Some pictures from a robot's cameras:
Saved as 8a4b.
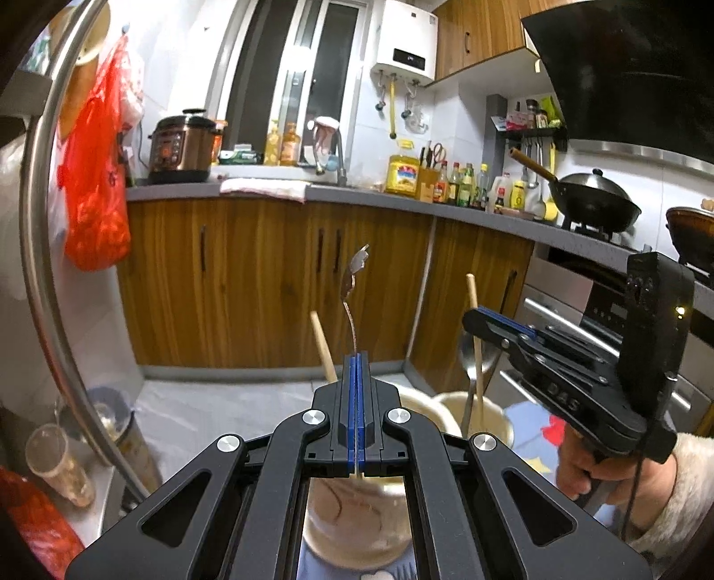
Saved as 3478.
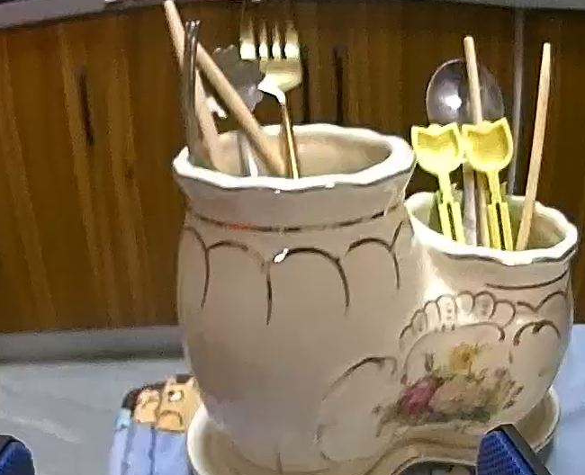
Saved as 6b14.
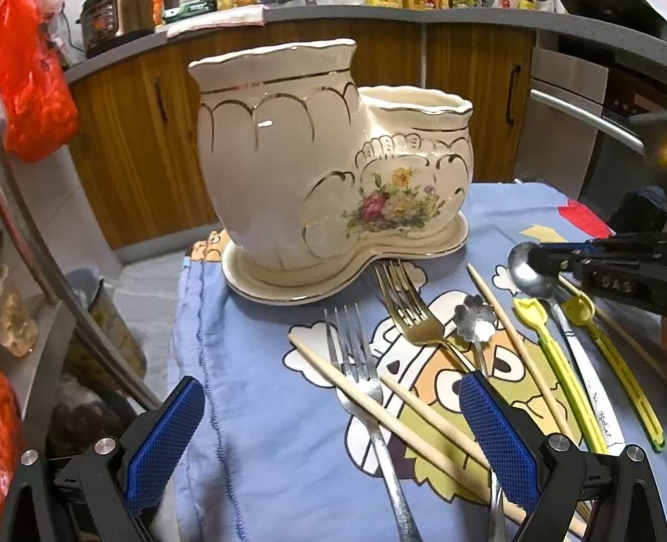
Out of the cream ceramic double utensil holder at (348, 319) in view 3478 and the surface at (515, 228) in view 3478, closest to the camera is the cream ceramic double utensil holder at (348, 319) in view 3478.
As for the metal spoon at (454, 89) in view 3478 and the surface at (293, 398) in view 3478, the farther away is the metal spoon at (454, 89) in view 3478.
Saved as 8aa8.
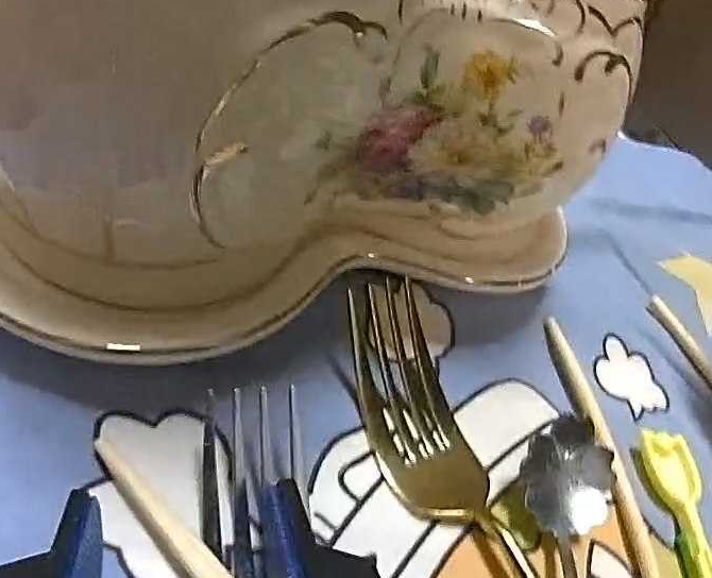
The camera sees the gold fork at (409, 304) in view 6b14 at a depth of 0.199 m.
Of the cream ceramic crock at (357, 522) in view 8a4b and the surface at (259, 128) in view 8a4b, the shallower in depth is the cream ceramic crock at (357, 522) in view 8a4b.
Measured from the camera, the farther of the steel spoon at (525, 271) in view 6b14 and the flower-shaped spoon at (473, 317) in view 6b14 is the steel spoon.
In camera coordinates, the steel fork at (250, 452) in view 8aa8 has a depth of 0.140 m.
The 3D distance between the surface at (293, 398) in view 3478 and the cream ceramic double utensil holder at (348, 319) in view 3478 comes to 0.033 m.
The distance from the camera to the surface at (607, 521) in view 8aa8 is 0.162 m.
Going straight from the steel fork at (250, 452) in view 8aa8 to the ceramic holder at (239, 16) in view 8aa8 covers 0.093 m.
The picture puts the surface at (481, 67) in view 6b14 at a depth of 0.617 m.
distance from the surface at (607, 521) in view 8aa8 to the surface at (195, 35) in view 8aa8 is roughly 0.153 m
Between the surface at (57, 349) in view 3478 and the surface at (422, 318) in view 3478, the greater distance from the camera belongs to the surface at (57, 349) in view 3478.
